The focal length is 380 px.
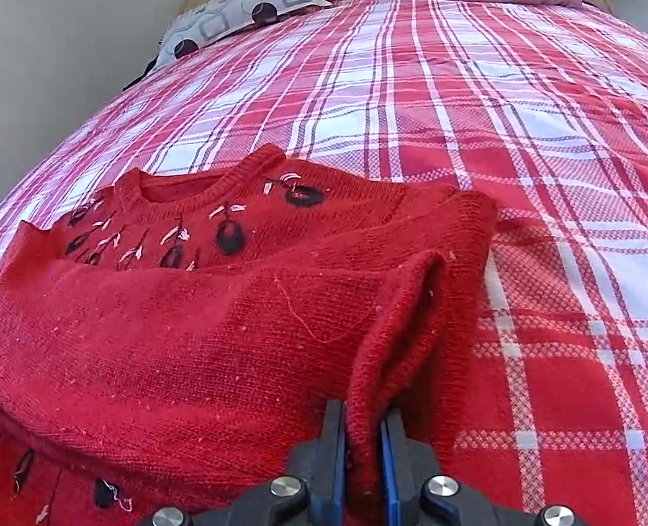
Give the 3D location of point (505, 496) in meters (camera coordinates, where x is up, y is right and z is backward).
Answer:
(-0.068, 0.053, -0.088)

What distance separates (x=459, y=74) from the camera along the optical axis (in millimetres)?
353

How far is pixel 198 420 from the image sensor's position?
0.391 feet

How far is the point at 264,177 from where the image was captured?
0.858 ft

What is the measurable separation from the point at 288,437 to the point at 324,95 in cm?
35.2

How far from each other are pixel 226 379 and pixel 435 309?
7.5 cm

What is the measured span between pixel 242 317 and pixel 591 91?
38.5 cm

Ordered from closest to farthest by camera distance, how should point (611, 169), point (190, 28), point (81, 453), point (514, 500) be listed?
point (514, 500), point (81, 453), point (611, 169), point (190, 28)

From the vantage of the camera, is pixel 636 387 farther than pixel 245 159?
No

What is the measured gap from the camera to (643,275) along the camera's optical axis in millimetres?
134

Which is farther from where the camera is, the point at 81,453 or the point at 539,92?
the point at 539,92

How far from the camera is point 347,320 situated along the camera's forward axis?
125 millimetres

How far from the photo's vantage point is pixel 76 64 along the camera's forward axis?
1.481 meters

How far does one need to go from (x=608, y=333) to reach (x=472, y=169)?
13.4cm

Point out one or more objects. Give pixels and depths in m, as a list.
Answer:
- red knit sweater (203, 332): 0.143 m
- patterned pillow (236, 20): 1.033 m

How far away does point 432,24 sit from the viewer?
1.896 ft

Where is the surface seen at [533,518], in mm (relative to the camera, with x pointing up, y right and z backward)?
(-53, 44, -58)

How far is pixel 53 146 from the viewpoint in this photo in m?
1.423
